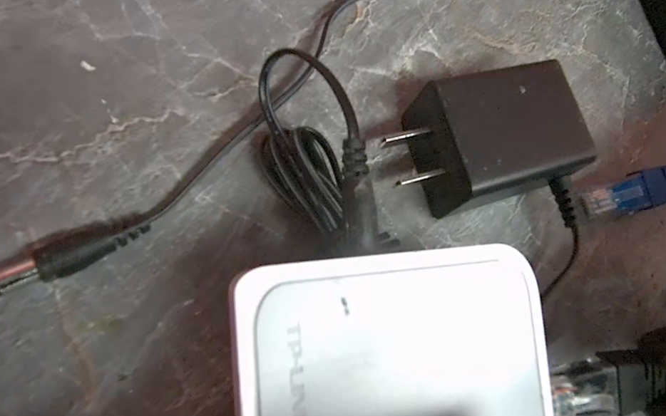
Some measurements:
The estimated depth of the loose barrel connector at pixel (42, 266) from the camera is 120mm.
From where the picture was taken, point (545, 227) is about 163mm away.
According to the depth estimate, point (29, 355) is 118mm from the camera.
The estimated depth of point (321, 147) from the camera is 143mm.
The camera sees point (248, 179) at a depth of 142mm.
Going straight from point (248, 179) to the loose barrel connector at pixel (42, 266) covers 54mm.
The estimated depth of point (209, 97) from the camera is 146mm.
